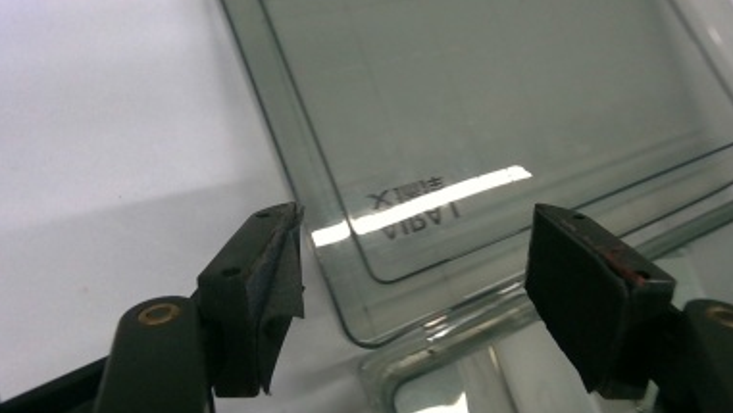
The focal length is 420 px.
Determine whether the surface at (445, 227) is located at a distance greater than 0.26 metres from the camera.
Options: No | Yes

No

